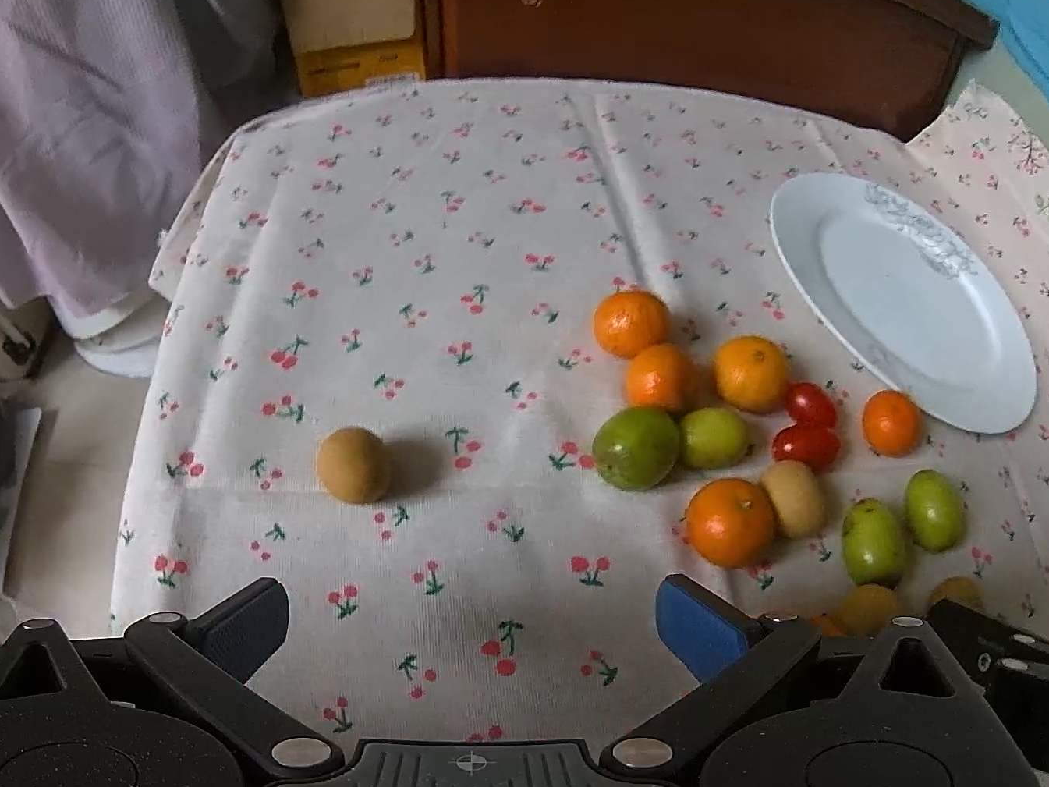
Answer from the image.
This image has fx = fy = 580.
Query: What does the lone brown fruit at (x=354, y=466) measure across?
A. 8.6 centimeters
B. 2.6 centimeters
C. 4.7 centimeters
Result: B. 2.6 centimeters
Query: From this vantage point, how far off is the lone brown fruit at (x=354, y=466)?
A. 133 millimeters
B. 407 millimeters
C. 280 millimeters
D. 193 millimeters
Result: D. 193 millimeters
